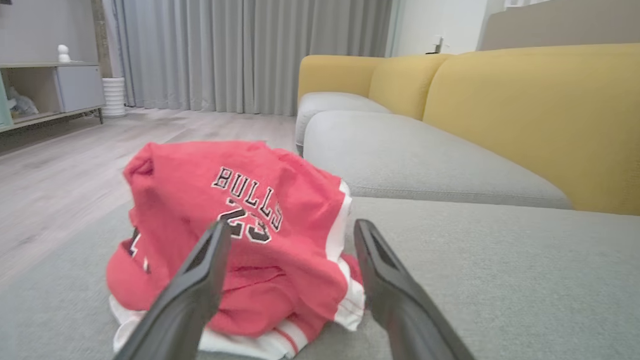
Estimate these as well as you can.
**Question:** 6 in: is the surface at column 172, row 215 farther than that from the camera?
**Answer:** Yes

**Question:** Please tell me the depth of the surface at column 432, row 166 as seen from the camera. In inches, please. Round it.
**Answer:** It's roughly 30 in from the lens.

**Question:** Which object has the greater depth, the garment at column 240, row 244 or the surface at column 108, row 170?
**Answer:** The surface at column 108, row 170, I'd say.

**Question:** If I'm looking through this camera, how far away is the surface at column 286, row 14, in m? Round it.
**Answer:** The surface at column 286, row 14 sits about 3.45 m away.

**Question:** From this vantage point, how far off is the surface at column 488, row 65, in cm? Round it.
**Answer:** Looks like 123 cm.

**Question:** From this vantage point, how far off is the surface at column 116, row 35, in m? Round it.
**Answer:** Its depth is about 3.32 m.

